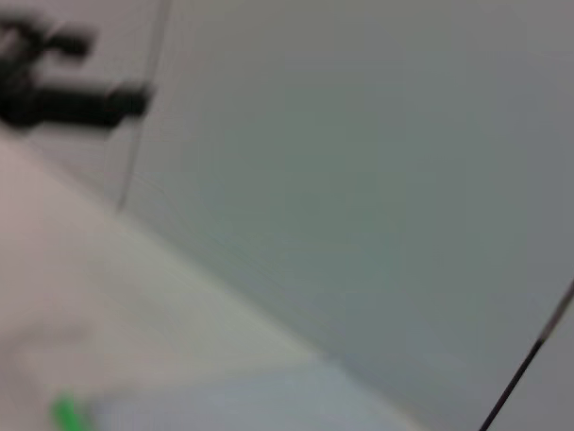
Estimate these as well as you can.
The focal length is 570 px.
* **the green strip @ 73,421 observed depth:** 0.342 metres
* **the surface at 147,146 distance from lens:** 0.594 metres
* **the surface at 561,366-to-surface at 387,338 depth gap:** 0.079 metres
